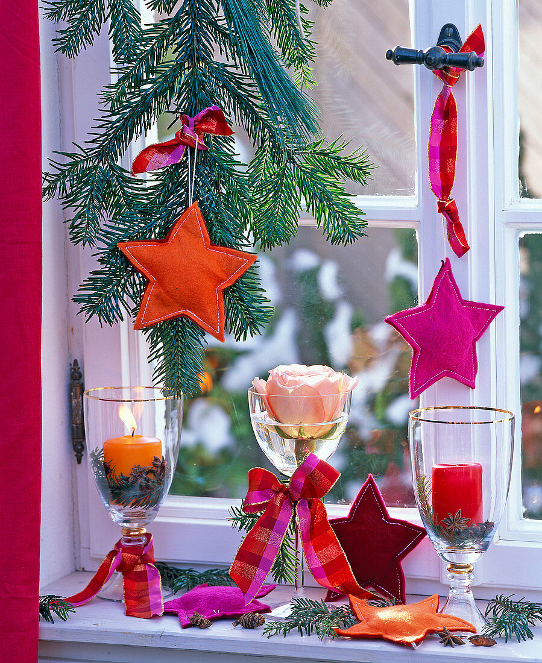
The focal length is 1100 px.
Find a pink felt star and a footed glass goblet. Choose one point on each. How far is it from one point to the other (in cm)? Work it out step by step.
Pink felt star: at (444, 333), depth ~ 93.6 cm
Footed glass goblet: at (298, 446), depth ~ 92.2 cm
Offset across the image ~ 15.7 cm
Depth offset = 93.6 - 92.2 = 1.4 cm
Straight-line distance = sqrt(offset across the image**2 + depth offset**2) = sqrt(15.7**2 + 1.4**2) = 15.8 cm
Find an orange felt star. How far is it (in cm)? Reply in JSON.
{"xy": [186, 274], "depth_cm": 91.7}
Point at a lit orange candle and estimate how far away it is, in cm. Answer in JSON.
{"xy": [131, 448], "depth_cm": 93.0}
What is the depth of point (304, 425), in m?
0.910
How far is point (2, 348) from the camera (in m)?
0.869
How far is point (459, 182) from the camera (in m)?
0.943
